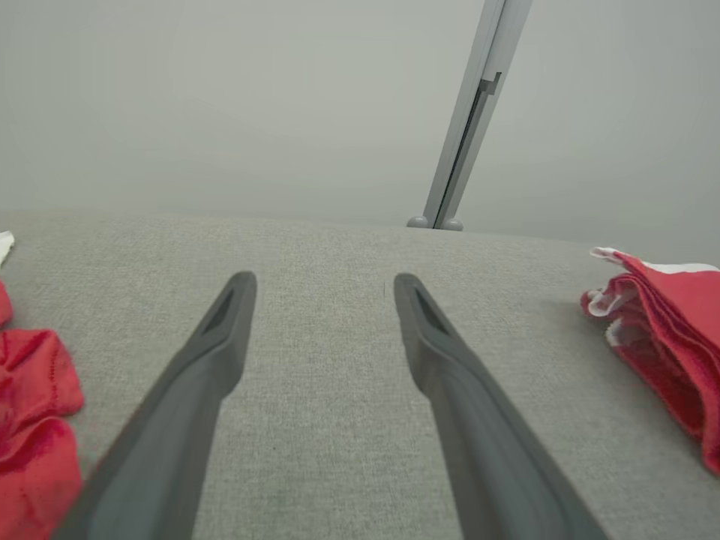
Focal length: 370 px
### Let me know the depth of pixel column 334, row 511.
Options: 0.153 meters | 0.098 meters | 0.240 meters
0.153 meters

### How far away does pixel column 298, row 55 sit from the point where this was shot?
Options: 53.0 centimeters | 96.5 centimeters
53.0 centimeters

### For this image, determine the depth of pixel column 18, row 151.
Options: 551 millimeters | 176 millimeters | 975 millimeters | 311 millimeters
551 millimeters

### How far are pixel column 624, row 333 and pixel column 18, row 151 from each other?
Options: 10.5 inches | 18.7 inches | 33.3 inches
33.3 inches

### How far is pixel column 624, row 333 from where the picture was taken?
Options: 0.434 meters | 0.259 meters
0.259 meters

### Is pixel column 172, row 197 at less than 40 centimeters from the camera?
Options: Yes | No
No

